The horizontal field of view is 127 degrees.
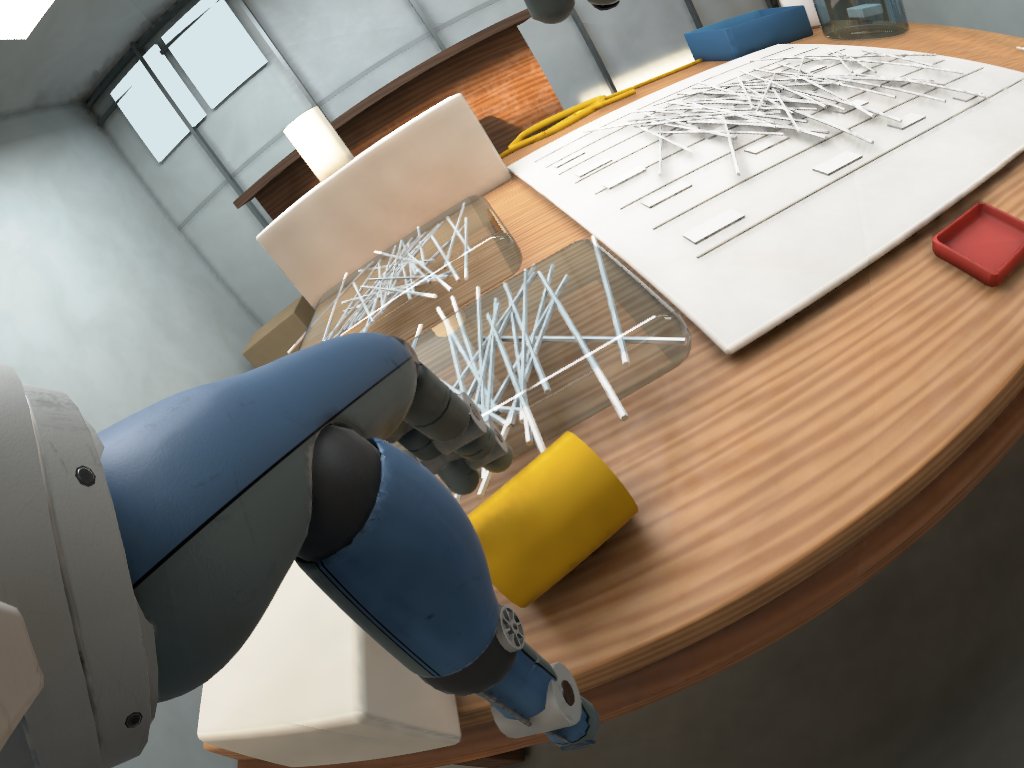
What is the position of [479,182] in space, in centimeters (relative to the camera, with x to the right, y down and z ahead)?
(-9.9, -61.6, 132.2)

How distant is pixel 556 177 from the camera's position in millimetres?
1074

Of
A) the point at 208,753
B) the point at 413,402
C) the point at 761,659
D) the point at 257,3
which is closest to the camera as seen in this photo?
the point at 413,402

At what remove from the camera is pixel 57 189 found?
1.41 metres

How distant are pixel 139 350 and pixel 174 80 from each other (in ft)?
5.50

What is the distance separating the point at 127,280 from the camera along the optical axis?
180.2 centimetres

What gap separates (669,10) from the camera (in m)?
2.18

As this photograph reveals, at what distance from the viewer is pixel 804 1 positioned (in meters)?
1.26

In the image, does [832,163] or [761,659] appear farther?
[761,659]

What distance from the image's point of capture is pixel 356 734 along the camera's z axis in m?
0.24

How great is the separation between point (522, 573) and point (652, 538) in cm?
11.4

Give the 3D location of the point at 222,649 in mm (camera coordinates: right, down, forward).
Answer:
(-57, 53, 69)

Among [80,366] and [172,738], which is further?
[80,366]

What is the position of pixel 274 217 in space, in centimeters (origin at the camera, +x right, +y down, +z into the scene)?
(-110.2, -77.3, 185.9)

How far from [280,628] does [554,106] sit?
7.010ft

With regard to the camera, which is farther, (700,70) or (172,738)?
(700,70)

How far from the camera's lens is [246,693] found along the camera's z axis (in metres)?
0.27

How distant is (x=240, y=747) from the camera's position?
263 millimetres

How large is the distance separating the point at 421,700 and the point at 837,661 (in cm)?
90.5

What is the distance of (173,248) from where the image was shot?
2274 mm

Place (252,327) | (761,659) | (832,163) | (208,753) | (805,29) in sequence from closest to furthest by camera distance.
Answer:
(832,163) → (761,659) → (208,753) → (805,29) → (252,327)

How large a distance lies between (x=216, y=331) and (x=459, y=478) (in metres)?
2.76

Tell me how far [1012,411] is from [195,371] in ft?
9.37
